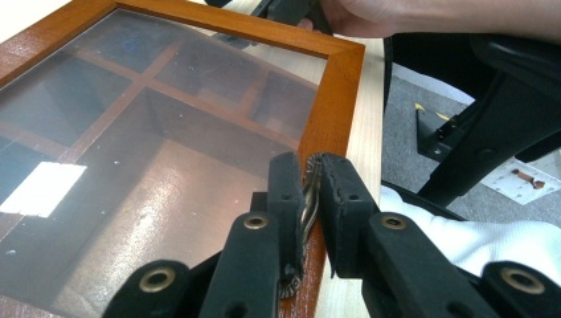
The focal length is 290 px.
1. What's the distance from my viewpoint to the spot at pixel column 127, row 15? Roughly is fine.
23 centimetres.
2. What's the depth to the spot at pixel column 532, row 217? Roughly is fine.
134 centimetres.
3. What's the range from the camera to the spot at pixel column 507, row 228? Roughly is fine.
31 centimetres.
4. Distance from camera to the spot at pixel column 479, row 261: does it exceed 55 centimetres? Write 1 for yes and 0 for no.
0
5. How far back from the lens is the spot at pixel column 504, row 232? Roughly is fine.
31 centimetres.
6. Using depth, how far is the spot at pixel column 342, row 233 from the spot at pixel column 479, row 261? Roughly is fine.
30 centimetres.
